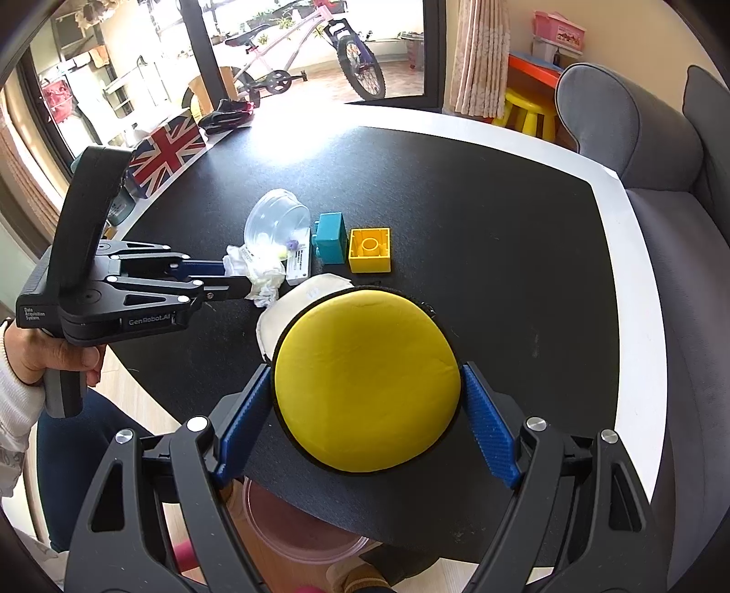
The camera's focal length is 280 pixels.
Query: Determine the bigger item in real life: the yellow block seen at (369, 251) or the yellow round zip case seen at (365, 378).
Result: the yellow round zip case
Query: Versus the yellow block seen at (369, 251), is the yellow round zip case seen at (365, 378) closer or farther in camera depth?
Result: closer
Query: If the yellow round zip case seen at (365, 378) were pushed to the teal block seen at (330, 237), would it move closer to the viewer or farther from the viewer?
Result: farther
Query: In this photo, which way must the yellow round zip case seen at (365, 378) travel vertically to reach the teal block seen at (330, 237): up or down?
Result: up
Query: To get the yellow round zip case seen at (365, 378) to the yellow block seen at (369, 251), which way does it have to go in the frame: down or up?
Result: up
